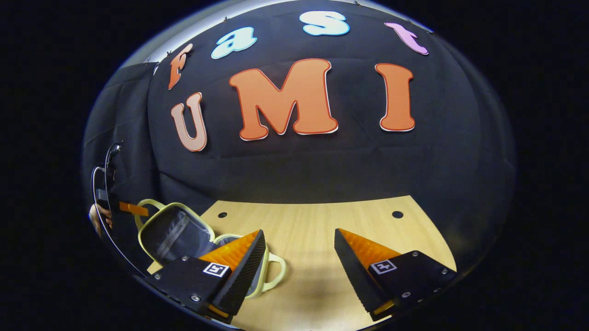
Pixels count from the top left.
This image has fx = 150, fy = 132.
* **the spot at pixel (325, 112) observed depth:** 0.437 m
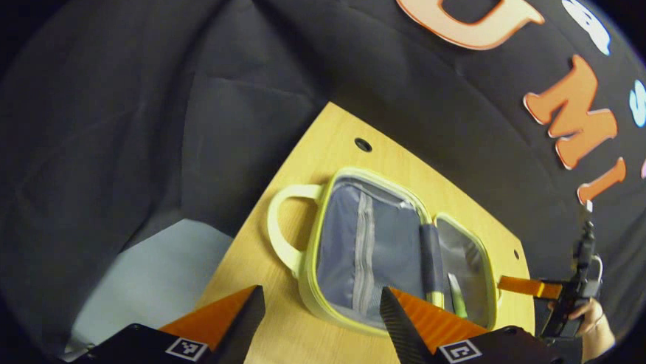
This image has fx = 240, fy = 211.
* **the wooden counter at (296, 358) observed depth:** 0.200 m
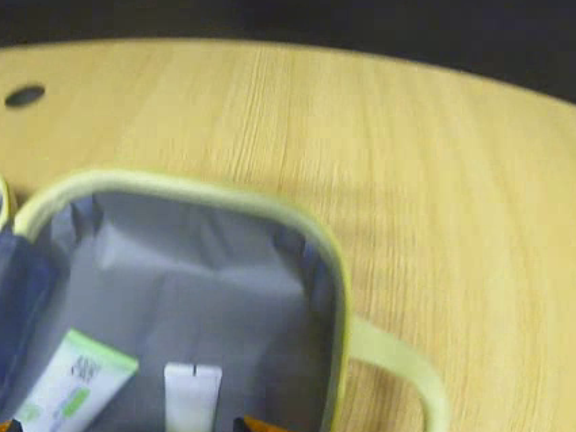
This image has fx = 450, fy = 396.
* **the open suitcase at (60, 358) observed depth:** 0.250 m
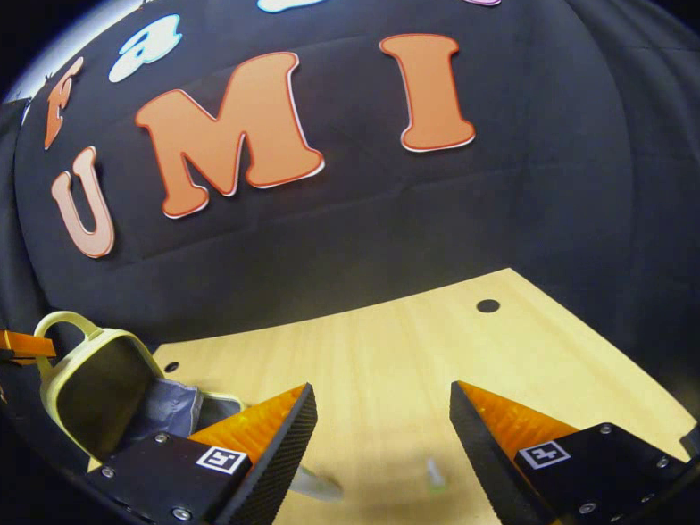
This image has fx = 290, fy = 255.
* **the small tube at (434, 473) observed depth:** 0.257 m
